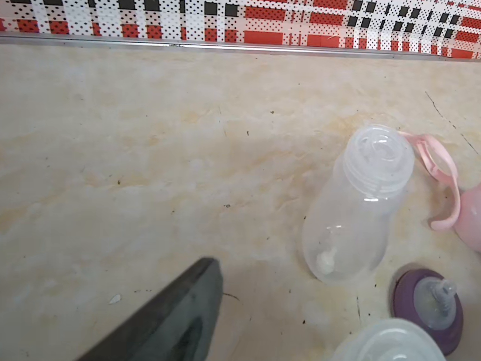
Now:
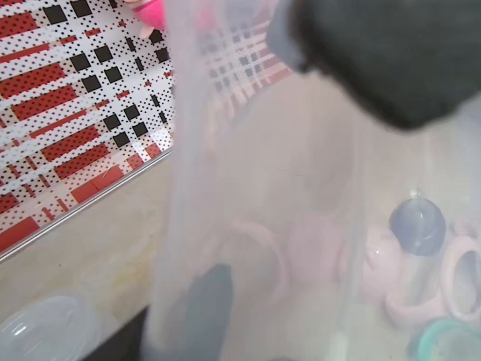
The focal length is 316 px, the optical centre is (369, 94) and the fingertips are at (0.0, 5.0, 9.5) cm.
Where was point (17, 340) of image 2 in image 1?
[377, 144]
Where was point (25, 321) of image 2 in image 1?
[380, 134]
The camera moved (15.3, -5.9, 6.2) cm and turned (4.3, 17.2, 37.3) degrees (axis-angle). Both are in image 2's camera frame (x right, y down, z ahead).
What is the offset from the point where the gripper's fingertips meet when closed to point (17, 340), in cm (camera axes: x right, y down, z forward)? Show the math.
In image 1: (377, 144)
Lens distortion: small
Corrected for the turn = (377, 144) rotated by (-4.3, -17.2, -37.3) degrees = (324, 183)
Disparity in x = 324 - 17 = 307 px
Pixels from centre = 324 - 369 = -45 px
Depth = (focal length × move right - pixels from centre × move ahead) / disparity = (316 × 15.3 - (-45) × 6.2) / 307 = (4834.8 - (-279)) / 307 = 5113.8 / 307 = 16.7 cm
Right of the camera ≈ -18.7 cm
Down from the camera ≈ 12.2 cm
Offset = (right, down, depth) - fingertips = (-18.7, 12.2, 16.7) - (0.0, 5.0, 9.5) = (-18.7, 7.2, 7.2) cm
Between the fingers? no
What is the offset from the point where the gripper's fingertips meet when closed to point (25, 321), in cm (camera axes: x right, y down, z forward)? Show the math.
In image 1: (380, 134)
Lens distortion: small
Corrected for the turn = (380, 134) rotated by (-4.3, -17.2, -37.3) degrees = (321, 173)
Disparity in x = 321 - 25 = 296 px
Pixels from centre = 321 - 369 = -48 px
Depth = (focal length × move right - pixels from centre × move ahead) / disparity = (316 × 15.3 - (-48) × 6.2) / 296 = (4834.8 - (-297.6)) / 296 = 5132.4 / 296 = 17.3 cm
Right of the camera ≈ -19.0 cm
Down from the camera ≈ 11.6 cm
Offset = (right, down, depth) - fingertips = (-19.0, 11.6, 17.3) - (0.0, 5.0, 9.5) = (-19.0, 6.6, 7.8) cm
Between the fingers? no
